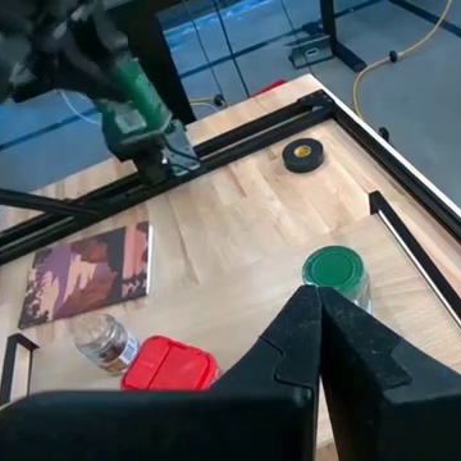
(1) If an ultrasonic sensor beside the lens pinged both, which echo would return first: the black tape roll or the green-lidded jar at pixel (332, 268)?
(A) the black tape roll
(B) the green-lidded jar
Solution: (B) the green-lidded jar
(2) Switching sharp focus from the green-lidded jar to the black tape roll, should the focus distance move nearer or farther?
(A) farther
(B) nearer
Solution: (A) farther
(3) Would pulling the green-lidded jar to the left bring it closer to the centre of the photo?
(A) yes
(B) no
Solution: (A) yes
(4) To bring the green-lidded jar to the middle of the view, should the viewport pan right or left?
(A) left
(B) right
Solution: (B) right
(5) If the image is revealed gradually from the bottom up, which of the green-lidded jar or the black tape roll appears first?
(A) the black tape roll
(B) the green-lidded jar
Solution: (B) the green-lidded jar
